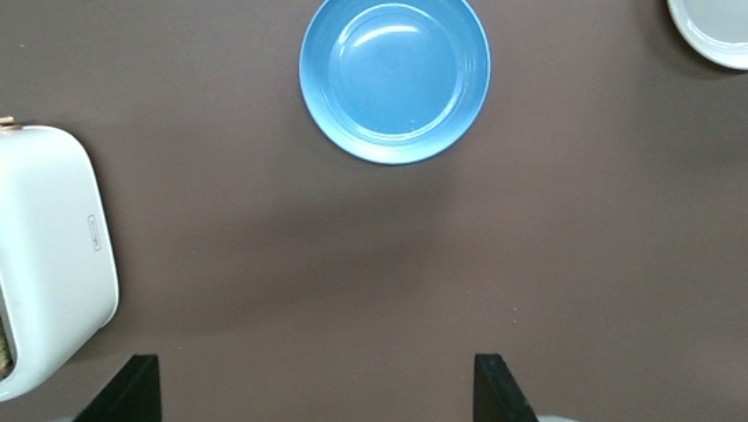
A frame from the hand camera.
If the wrist turned the camera away from the white toaster, would it be turning right or left?
Right
Which half of the photo could you skip when looking for the white toaster, left or right?
Right
